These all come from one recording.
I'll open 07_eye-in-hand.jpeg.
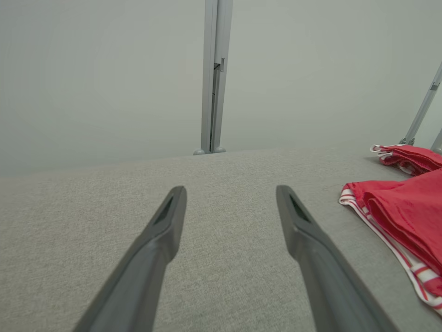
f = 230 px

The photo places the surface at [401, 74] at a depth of 0.853 meters.
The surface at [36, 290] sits 0.168 meters from the camera.
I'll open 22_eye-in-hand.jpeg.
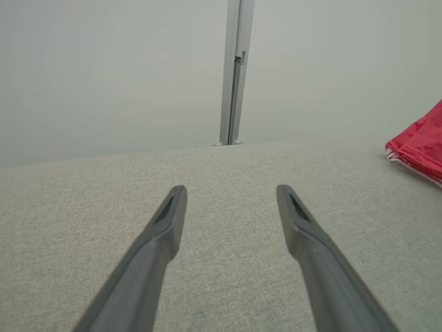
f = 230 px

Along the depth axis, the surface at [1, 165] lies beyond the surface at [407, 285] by 0.405 meters.
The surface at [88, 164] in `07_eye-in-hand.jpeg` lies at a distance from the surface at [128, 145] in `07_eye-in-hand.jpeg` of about 0.113 meters.
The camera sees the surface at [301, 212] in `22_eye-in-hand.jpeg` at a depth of 0.085 meters.
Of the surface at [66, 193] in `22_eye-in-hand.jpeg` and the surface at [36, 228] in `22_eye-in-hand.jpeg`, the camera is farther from the surface at [66, 193] in `22_eye-in-hand.jpeg`.
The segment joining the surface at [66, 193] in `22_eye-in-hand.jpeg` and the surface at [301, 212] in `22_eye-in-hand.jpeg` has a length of 0.277 meters.
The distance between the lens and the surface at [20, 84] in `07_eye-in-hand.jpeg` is 0.500 meters.
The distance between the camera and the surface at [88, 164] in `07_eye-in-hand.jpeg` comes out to 0.625 meters.
